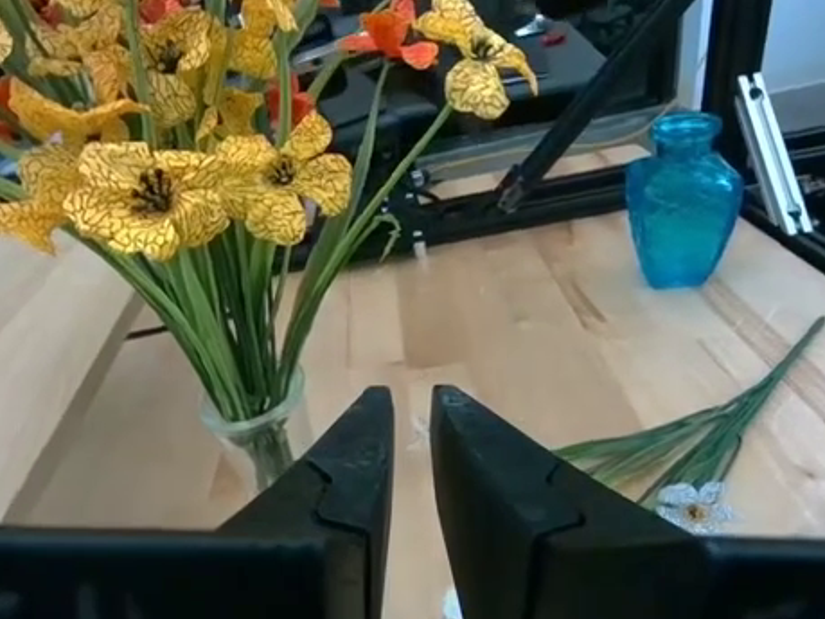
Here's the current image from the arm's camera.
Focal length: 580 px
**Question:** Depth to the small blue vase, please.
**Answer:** 42.5 centimetres

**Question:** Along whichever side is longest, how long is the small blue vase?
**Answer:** 13.4 centimetres

